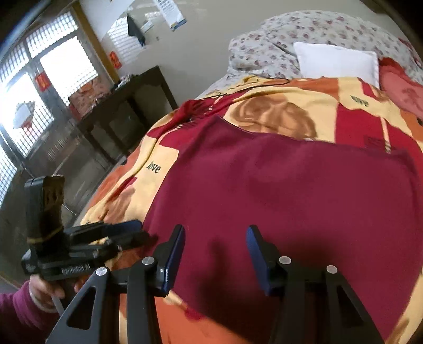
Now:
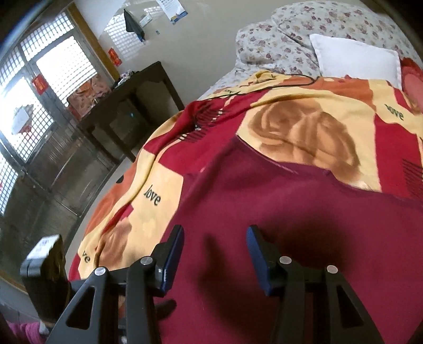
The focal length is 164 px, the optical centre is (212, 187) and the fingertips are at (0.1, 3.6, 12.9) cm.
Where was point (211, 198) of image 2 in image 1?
[197, 155]
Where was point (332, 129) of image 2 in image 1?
[295, 114]
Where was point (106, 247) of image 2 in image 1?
[110, 210]
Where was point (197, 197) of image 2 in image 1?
[187, 156]
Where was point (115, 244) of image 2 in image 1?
[119, 206]
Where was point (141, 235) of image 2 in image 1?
[142, 194]
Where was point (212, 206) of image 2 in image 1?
[199, 162]
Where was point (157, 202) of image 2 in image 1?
[158, 170]
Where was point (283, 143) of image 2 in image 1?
[254, 124]
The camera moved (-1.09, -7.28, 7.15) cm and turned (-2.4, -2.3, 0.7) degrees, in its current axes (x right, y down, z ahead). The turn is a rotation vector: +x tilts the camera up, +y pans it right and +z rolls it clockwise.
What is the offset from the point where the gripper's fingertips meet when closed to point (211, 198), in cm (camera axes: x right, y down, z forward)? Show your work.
Match in image 1: (197, 155)
Lens distortion: small
Corrected for the turn = (197, 155) rotated by (2.4, 2.3, -0.7) degrees = (203, 148)
Disparity in y = 148 - 198 = -50 px
Pixels from centre = 148 - 187 = -39 px
Depth = (focal length × move down - pixels from centre × move ahead) / disparity = (164 × (-7.28) - (-39) × 7.15) / (-50) = (-1193.92 - (-278.85)) / (-50) = -915.07 / (-50) = 18.3 cm
Right of the camera = (x - centre x) × depth / focal length = (211 - 212) × 18.3 / 164 = -0.1 cm
Down from the camera = (y - centre y) × depth / focal length = (198 - 187) × 18.3 / 164 = 1.2 cm
From the fingertips = (right, down, depth) - fingertips = (-0.1, 1.2, 18.3) - (0.1, 3.6, 12.9) = (-0.2, -2.4, 5.4) cm
Is that point where the fingertips would close? no
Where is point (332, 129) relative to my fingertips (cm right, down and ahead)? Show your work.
Match in image 1: (295, 114)
Lens distortion: too large to triangulate
Depth by eye ≈ 19.5 cm
Right of the camera ≈ 19.1 cm
Down from the camera ≈ -9.2 cm
From the fingertips = (right, down, depth) - fingertips = (19.1, -9.2, 19.5) - (0.1, 3.6, 12.9) = (19.0, -12.8, 6.6) cm
Is that point where the fingertips would close? no
